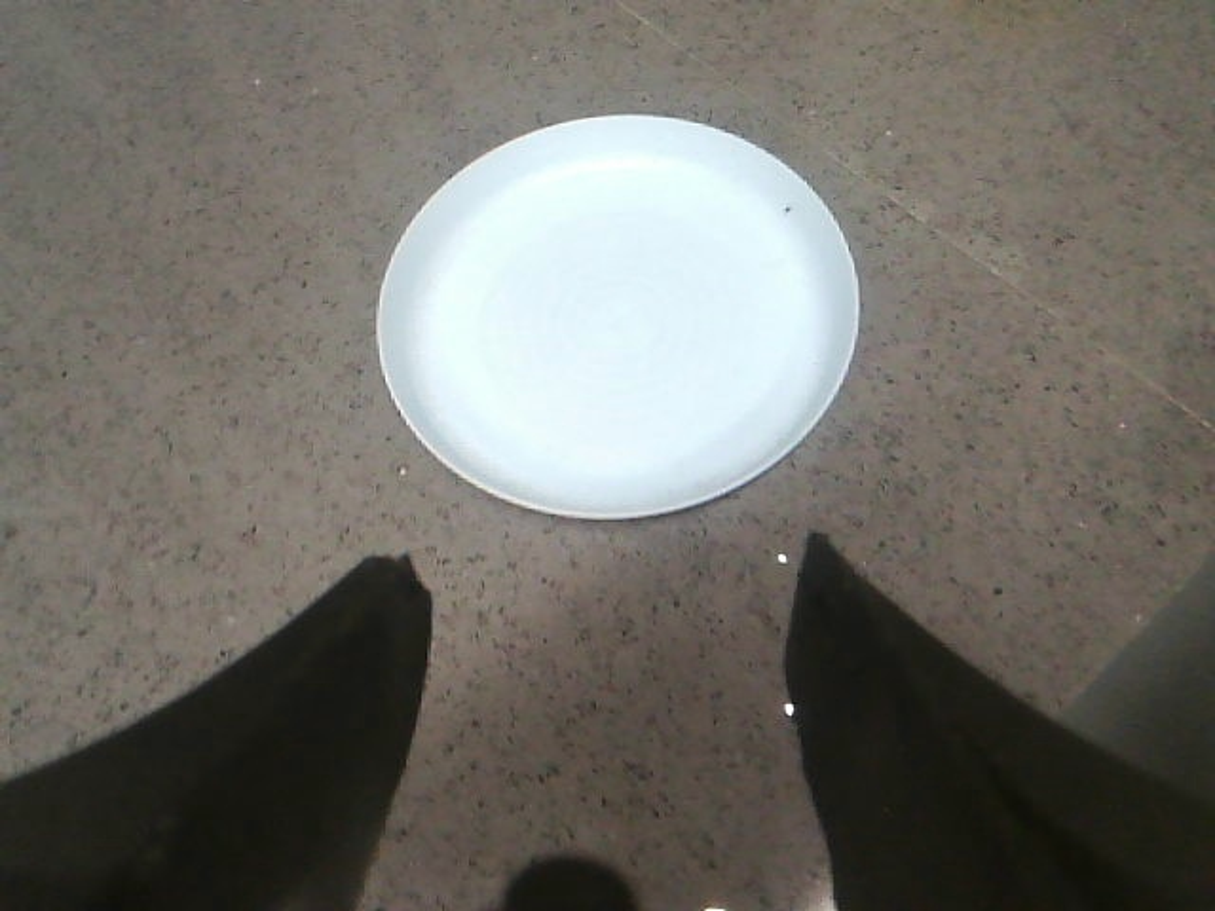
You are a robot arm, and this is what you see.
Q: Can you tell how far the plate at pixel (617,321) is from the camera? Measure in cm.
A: Approximately 36.8 centimetres
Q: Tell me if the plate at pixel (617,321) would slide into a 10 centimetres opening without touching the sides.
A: No
